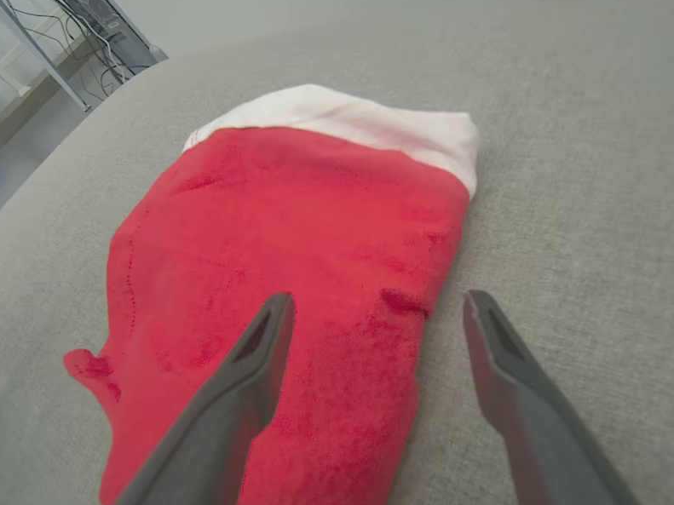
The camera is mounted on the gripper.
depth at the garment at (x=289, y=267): 6 in
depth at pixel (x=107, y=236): 12 in
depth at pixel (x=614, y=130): 6 in
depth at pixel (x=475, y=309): 4 in
